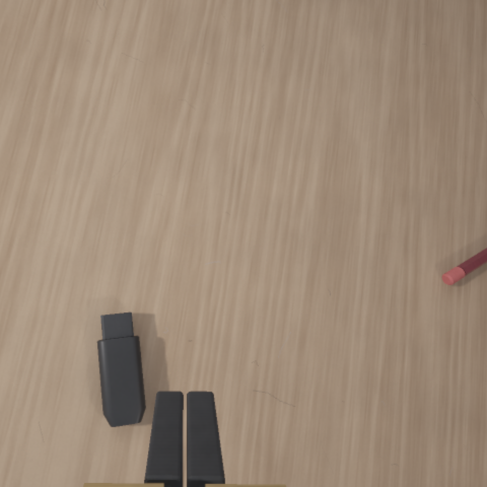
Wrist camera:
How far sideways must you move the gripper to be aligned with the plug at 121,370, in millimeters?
30 millimeters to the left
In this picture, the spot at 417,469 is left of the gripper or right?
right
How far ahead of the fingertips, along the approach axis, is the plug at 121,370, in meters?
0.10 meters
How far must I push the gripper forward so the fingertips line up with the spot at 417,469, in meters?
0.13 meters
